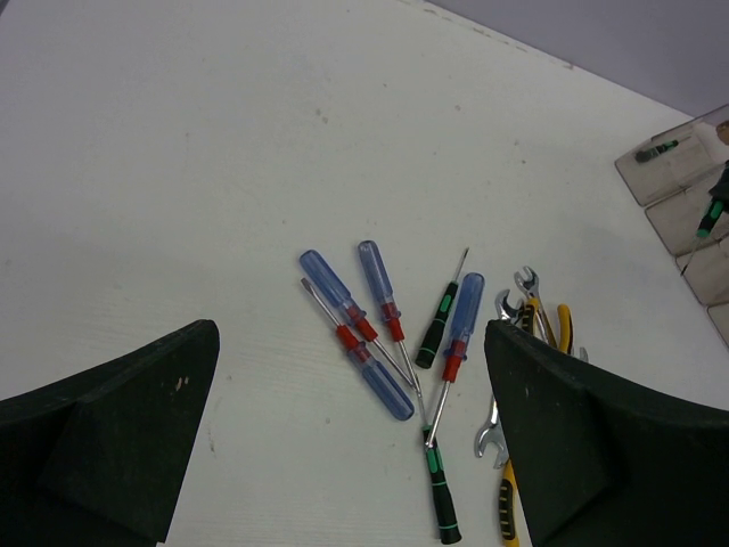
(1) Which way is the matching black-and-green screwdriver at x=434, y=335, left or right of the gripper jaws?
Solution: Right
(2) Is the blue-and-red screwdriver at x=472, y=287 less than 70 centimetres from where the fingers end? Reply YES or NO.
Solution: YES
(3) After going 10 centimetres forward, am I still short of the matching black-and-green screwdriver at x=434, y=335? Reply YES or NO.
Solution: YES
